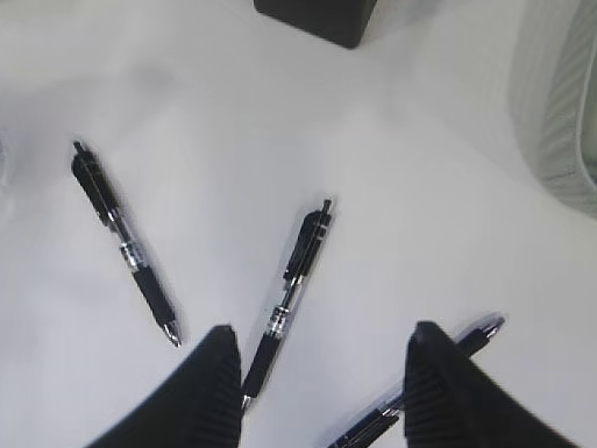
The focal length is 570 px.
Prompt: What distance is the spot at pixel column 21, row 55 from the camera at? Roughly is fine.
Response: Roughly 392mm.

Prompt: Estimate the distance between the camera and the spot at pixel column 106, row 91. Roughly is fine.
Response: Roughly 387mm.

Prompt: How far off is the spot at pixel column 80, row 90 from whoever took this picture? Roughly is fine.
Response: Roughly 388mm.

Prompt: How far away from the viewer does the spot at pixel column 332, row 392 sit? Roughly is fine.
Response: Roughly 361mm.

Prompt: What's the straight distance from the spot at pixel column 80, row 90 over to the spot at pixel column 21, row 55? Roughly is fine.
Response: Roughly 47mm.

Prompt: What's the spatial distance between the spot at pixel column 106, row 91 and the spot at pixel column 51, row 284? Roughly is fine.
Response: Roughly 131mm.

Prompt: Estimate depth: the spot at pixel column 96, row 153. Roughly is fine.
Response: Roughly 383mm.

